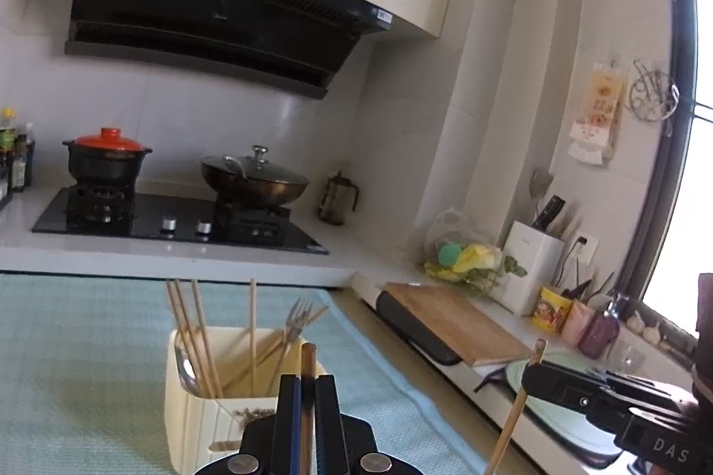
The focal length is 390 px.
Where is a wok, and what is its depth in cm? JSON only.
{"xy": [253, 180], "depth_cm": 94.2}
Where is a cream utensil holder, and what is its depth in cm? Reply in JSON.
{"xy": [187, 431], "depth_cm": 34.2}
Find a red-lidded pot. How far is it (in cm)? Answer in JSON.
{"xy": [109, 158], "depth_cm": 82.1}
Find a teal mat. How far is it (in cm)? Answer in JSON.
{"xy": [43, 375], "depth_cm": 43.3}
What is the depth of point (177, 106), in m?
1.12
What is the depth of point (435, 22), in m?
0.95
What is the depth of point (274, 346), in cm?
46.7
